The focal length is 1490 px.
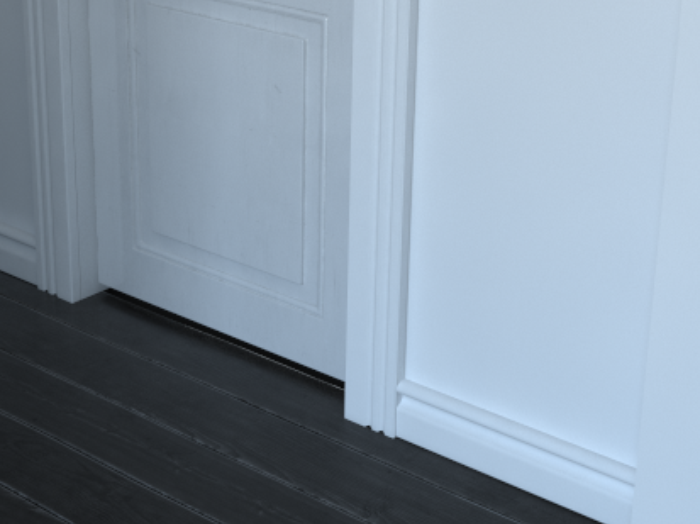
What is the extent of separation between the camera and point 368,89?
266cm

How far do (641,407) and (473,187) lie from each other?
0.47m

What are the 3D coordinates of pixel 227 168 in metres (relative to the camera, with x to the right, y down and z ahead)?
(-0.25, -0.19, 3.07)

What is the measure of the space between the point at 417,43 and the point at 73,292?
1.19m

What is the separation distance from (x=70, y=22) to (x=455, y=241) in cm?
104

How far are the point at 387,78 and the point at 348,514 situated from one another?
2.51 feet

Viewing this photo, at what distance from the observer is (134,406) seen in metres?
2.97

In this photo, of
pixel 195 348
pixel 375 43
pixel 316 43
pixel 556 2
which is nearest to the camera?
pixel 556 2

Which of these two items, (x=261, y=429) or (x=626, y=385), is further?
(x=261, y=429)

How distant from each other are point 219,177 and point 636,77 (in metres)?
1.04

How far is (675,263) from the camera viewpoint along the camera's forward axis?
218 cm

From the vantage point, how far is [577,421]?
263 cm

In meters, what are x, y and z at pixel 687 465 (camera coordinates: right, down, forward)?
(0.50, 0.30, 2.27)

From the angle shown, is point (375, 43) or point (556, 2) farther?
point (375, 43)

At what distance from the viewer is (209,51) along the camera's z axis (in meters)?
3.00

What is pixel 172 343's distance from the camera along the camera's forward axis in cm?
323

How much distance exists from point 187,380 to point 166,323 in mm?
280

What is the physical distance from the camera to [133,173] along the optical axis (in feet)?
10.7

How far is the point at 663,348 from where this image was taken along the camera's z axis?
2233mm

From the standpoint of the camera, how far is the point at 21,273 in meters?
3.51

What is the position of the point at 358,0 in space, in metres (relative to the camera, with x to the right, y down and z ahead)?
(0.01, -0.46, 2.61)

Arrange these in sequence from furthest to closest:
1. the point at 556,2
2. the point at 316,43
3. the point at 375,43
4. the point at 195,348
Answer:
the point at 195,348, the point at 316,43, the point at 375,43, the point at 556,2
